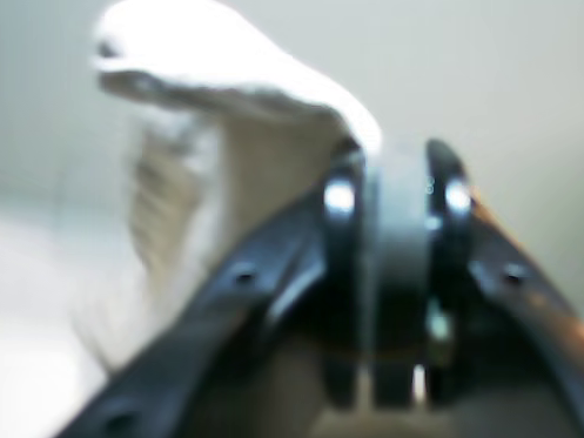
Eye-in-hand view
How far does the point at (223, 334) sit from the point at (4, 332) in mm? No need to be exact.
461 mm
Would you say the point at (108, 236) lies more than 1000 mm from where the camera is?
no
Which object, the point at (55, 49) or the point at (223, 334), has more distance to the camera?
the point at (55, 49)
Given 200 mm, is the point at (42, 305) nearer the camera than that?
no
If I'm looking through this camera, how far away is the point at (4, 332) in mm? No need to be exact.
489 mm
What distance is the point at (40, 314) from the camera at in mm? No need to be exact.
506 mm
I need the actual distance from the point at (108, 236) to the point at (55, 49), not the on-screen one. Give it in mm. No need to be exact.
182 mm
how far is it the point at (40, 314) to the point at (42, 305)
Give it in mm. No need to be exact.
8 mm
